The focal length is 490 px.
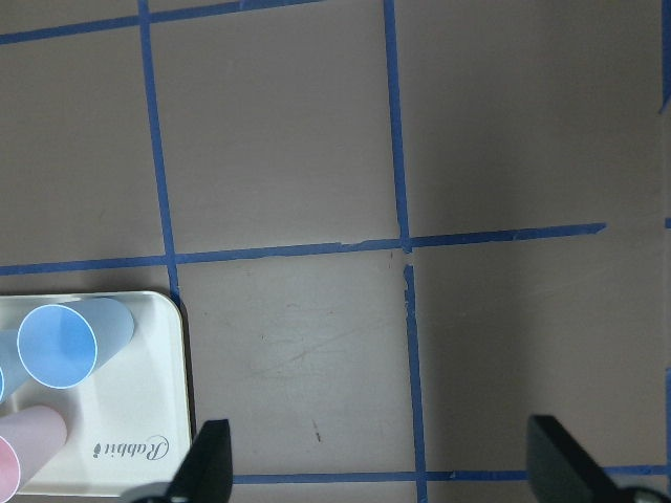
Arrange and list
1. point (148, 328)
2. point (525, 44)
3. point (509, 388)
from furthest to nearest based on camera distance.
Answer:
point (148, 328), point (509, 388), point (525, 44)

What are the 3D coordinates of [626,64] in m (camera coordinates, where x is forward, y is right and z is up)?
(0.437, 0.260, 0.171)

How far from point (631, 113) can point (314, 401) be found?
40.9 cm

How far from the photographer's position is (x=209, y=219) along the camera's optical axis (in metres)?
0.492

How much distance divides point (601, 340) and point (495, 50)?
0.290 meters

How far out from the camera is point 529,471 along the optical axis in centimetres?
14.5

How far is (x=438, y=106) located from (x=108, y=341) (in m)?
0.379

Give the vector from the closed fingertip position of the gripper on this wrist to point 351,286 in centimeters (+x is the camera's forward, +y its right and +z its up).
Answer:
(32.3, 0.1, 2.4)

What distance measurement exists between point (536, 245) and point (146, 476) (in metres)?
0.472

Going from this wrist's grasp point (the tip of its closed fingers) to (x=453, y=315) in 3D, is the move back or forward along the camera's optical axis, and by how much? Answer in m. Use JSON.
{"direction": "forward", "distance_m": 0.316}

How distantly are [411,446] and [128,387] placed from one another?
11.96 inches

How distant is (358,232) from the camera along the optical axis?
47.7cm

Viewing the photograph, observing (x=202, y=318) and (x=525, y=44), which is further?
(x=202, y=318)

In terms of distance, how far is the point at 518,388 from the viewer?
47.6 centimetres

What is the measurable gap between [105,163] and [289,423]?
328 mm

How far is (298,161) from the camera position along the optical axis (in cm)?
47.7

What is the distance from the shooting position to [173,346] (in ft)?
1.663

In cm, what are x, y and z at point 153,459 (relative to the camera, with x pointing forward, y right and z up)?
(52.3, -19.9, -22.2)

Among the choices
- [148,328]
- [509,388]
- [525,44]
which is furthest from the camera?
[148,328]

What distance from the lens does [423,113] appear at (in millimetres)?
460

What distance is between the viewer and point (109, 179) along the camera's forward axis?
0.499 m

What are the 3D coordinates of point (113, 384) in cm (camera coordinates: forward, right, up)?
(52.0, -24.0, -14.0)

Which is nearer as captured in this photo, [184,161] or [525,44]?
[525,44]

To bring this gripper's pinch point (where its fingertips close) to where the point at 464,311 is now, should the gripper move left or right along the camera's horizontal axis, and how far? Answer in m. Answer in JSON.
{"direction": "right", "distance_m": 0.111}

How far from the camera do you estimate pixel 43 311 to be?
440 mm

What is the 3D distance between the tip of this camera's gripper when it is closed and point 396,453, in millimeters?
369
